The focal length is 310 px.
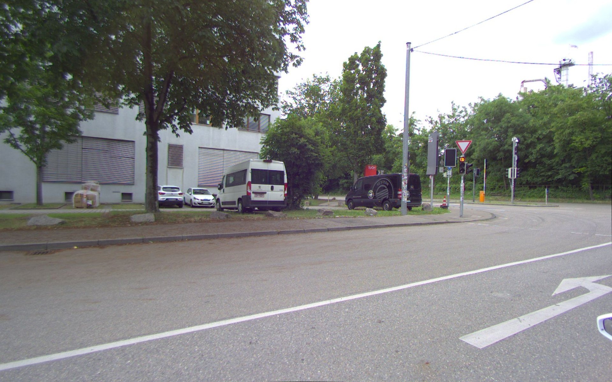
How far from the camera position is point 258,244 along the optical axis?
815cm

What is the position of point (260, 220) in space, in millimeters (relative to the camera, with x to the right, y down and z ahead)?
(-1853, 1010, 12226)

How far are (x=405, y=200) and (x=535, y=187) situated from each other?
91.9ft

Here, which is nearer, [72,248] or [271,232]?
[72,248]

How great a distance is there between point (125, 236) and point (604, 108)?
132ft

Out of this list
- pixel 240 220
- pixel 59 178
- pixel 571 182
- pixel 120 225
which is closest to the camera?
pixel 120 225

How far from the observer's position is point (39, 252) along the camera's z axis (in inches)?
274

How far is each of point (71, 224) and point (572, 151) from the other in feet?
136

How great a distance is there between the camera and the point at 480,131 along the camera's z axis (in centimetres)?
3874

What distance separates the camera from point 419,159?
173ft

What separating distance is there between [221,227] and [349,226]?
15.8 feet

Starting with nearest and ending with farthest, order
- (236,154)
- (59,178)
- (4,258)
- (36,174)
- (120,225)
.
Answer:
(4,258)
(120,225)
(36,174)
(59,178)
(236,154)

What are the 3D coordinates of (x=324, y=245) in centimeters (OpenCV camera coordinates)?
(43, 132, 828)

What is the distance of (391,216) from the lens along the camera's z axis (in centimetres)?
1501

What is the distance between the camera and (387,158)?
64.0 m

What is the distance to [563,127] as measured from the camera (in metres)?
31.6

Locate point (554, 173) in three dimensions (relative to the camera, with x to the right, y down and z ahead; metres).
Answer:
(26.71, -2.03, 34.11)

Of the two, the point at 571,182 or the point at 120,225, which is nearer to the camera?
the point at 120,225

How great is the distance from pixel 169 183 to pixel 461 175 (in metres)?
40.5

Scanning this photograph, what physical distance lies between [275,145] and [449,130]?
42729 millimetres

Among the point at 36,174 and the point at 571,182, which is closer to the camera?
the point at 36,174

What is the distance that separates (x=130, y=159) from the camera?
83.9ft

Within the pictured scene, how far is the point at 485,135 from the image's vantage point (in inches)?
1559
